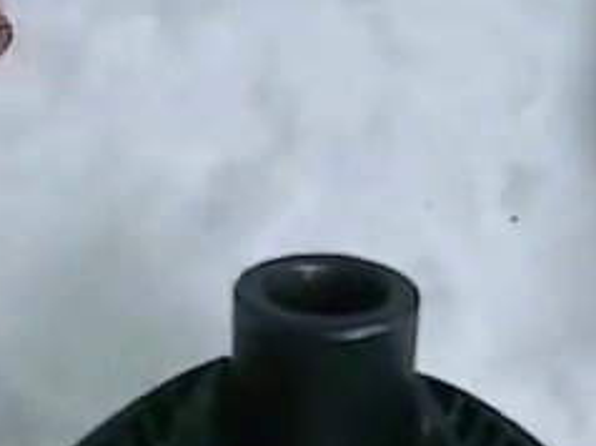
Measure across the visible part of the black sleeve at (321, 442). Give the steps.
True size ≈ 2.3 cm
Edge pixels: (221, 442), (444, 442)
Size in the image = 444 - 221 = 223 px
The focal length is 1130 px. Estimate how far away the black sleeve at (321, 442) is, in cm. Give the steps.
Distance from the camera = focal length · true size / size in the image = 1130 · 2.3 / 223 = 11.7 cm
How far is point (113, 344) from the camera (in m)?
0.17
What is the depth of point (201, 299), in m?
0.17
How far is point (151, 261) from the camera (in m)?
0.17
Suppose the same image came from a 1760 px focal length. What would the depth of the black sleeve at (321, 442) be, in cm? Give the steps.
Distance from the camera = focal length · true size / size in the image = 1760 · 2.3 / 223 = 18.2 cm
